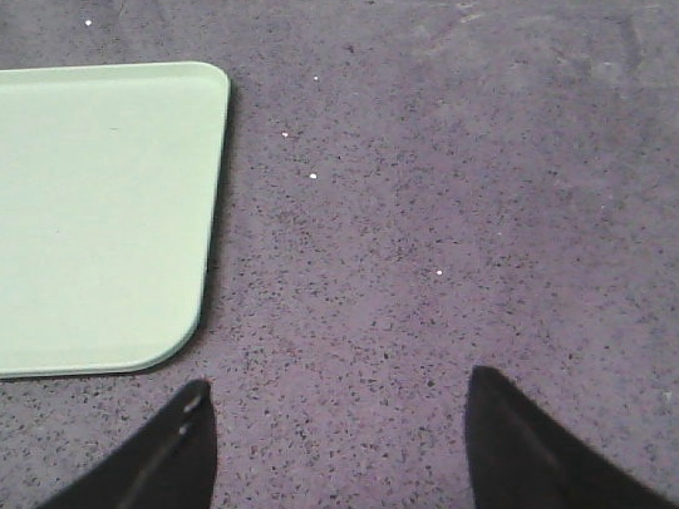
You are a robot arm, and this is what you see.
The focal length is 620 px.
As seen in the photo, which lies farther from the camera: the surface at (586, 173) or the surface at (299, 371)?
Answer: The surface at (586, 173)
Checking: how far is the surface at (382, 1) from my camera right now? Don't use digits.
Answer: Five hundred fifty-one millimetres
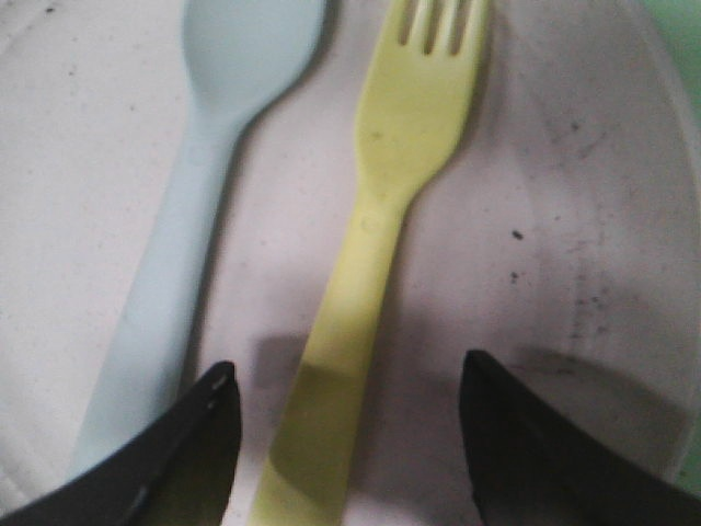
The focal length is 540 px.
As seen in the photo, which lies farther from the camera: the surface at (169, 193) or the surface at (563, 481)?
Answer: The surface at (169, 193)
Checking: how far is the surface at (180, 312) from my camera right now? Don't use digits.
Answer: One hundred twenty-seven millimetres
